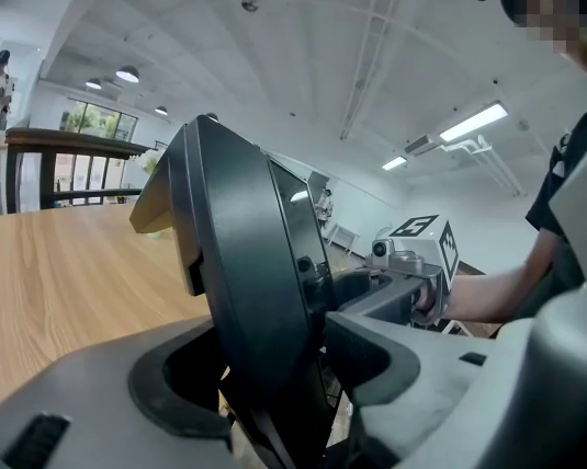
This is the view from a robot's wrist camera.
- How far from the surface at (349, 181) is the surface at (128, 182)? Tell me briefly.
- The estimated distance from the surface at (349, 181) to the surface at (128, 182) is 8.70 metres.
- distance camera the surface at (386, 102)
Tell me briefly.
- From the viewpoint of this photo, the surface at (386, 102) is 2.52 metres away.
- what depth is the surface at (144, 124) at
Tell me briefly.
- The distance between the lens and the surface at (144, 124) is 4.44 metres.
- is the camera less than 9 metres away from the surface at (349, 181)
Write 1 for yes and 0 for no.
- 1
